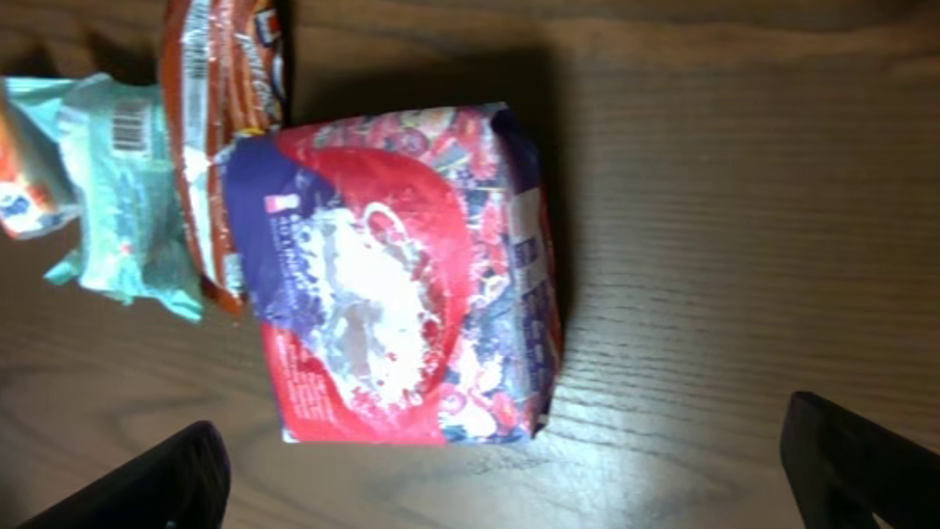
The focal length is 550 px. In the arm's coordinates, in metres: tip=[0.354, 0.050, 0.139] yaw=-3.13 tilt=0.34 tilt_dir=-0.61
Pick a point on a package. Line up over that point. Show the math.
Package: at (385, 204)
Where the gripper would land: (587, 256)
Offset right in the image ≈ -0.065 m
Offset up in the image ≈ 0.028 m
Image right, in the arm's axes = (cos(yaw), sin(yaw)) = (cos(-3.13), sin(-3.13)) = (-1.000, -0.012)
Image up, in the arm's axes = (-sin(yaw), cos(yaw)) = (0.012, -1.000)
Move = offset right × image right + offset up × image up = -0.065 × (-1.000, -0.012) + 0.028 × (0.012, -1.000) = (0.065, -0.027) m
Goal = tip + move = (0.354, 0.050) + (0.065, -0.027) = (0.419, 0.023) m
Length of the move = √(0.065² + (-0.027)²) = 0.070 m
Lined up before the move (within 0.02 m)? 0.070 ≥ 0.02, so no
